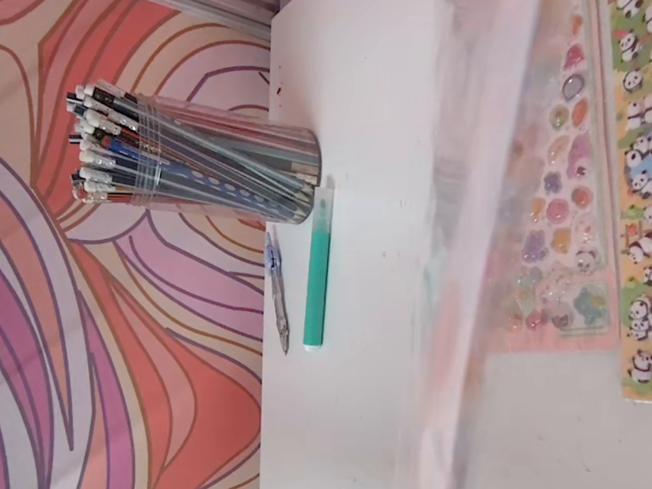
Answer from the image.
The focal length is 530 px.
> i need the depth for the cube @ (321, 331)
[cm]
not visible
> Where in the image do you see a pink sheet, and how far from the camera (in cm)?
(566, 214), 25.7 cm
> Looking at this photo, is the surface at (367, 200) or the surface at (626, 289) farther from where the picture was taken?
surface at (367, 200)
